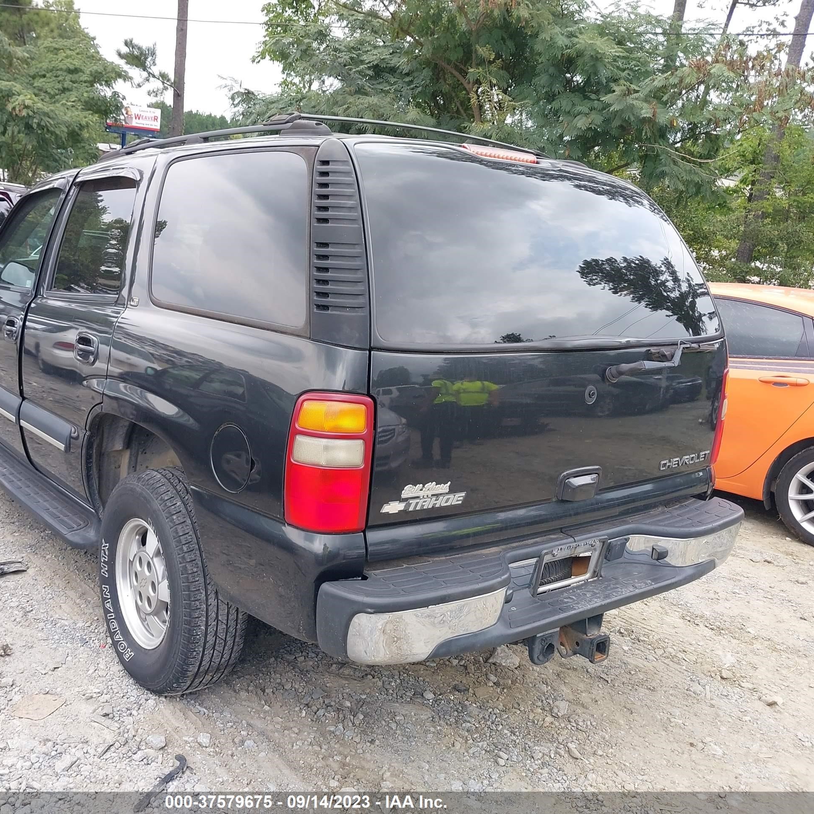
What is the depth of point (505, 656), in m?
3.537
